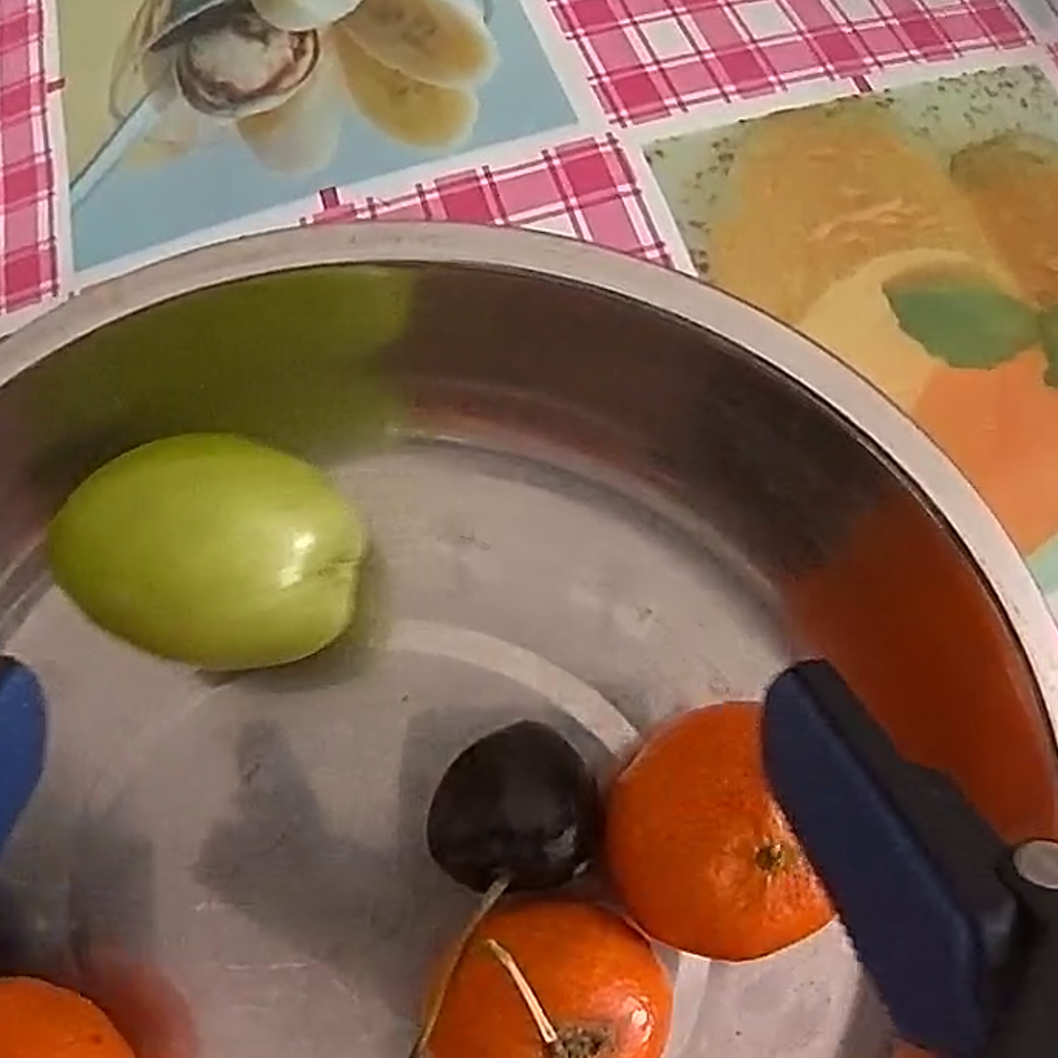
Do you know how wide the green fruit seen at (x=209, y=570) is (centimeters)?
roughly 5.3 centimeters
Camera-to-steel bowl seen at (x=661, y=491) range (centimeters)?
roughly 16.1 centimeters
